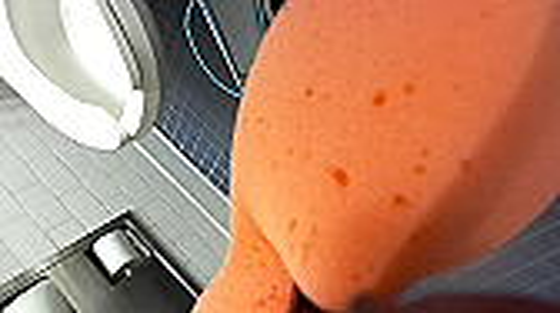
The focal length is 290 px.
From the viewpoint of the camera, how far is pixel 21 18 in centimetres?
60.9

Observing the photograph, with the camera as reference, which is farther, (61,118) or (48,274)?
(48,274)

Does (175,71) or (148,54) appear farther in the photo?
(175,71)

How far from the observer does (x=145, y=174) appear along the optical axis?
1.01m

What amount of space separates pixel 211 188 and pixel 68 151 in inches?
19.23

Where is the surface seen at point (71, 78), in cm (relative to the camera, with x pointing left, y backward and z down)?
(45.5, -65.7, -18.4)

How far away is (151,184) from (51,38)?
1.669 feet

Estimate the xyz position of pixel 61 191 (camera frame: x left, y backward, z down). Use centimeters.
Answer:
(64.5, -88.7, 9.9)

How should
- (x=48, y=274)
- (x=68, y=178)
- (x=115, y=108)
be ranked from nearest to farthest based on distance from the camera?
(x=115, y=108) < (x=48, y=274) < (x=68, y=178)

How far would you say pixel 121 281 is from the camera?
0.81 meters

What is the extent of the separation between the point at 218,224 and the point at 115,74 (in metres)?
0.57

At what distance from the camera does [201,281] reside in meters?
0.88

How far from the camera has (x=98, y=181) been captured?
945mm

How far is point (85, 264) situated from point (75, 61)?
0.54 meters

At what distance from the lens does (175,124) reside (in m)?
1.05

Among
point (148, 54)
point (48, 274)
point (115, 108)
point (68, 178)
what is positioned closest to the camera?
point (148, 54)

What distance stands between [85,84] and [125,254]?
0.46 metres

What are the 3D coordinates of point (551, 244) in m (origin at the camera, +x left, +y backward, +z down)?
(-0.588, -0.606, 0.180)

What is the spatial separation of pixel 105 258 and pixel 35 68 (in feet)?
1.67

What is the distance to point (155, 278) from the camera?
0.84 meters

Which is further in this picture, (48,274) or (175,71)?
(175,71)

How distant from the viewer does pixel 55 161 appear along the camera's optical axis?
3.058ft

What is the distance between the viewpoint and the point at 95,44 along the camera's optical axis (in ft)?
2.12
